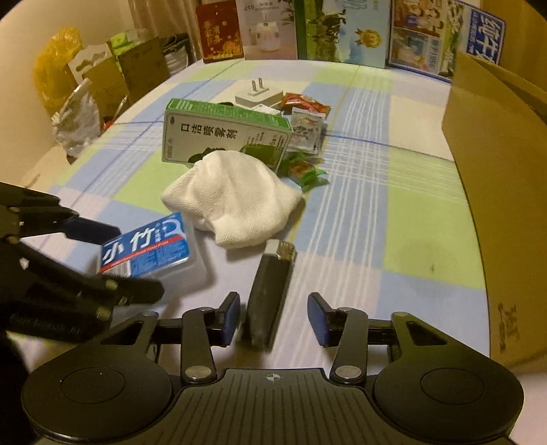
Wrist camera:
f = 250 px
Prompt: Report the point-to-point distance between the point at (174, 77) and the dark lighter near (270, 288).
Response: 23.3 inches

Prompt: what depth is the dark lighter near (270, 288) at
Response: 6.7 inches

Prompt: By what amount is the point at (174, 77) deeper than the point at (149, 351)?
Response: 17.6 inches

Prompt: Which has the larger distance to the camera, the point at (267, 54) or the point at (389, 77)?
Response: the point at (267, 54)

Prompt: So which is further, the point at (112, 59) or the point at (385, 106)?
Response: the point at (112, 59)

